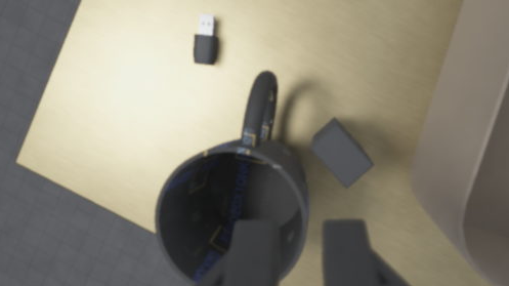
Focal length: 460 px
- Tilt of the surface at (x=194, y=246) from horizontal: 89 deg
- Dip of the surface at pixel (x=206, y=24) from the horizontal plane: 1 deg
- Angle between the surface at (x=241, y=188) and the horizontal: 0 deg
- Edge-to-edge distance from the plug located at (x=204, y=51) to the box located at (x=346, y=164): 75 mm
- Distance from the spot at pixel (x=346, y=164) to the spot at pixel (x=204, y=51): 117 mm
